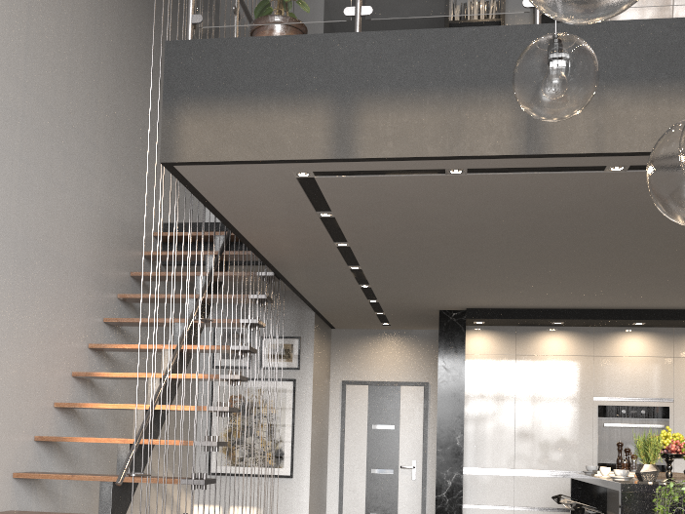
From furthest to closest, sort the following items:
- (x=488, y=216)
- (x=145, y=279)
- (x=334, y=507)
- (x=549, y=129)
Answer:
1. (x=334, y=507)
2. (x=145, y=279)
3. (x=488, y=216)
4. (x=549, y=129)

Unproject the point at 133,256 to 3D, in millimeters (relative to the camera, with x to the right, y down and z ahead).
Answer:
(-1693, -3, 6925)

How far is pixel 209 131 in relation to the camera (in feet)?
13.6

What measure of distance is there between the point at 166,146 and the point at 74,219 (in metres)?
2.01

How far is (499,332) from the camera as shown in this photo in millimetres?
8460

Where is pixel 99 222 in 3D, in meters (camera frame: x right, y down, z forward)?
(-1.78, -0.24, 6.30)

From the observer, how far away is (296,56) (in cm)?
417

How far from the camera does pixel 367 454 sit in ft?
30.8

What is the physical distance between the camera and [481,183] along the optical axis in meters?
4.36

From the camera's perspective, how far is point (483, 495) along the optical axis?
8124mm

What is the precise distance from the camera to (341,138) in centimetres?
406

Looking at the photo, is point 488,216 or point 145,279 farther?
point 145,279

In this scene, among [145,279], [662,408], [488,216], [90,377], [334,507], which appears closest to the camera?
[488,216]

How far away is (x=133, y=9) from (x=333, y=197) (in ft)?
11.1

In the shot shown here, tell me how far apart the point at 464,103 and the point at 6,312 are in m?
2.85

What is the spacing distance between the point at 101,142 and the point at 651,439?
432cm

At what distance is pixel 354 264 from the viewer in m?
6.35

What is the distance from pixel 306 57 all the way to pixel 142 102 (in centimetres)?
345

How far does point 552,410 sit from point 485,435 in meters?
0.69

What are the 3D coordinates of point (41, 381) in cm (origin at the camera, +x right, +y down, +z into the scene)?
(-191, 78, 530)

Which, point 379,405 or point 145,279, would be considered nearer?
point 145,279

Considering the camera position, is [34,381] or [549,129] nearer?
[549,129]

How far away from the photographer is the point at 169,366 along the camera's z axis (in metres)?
4.29
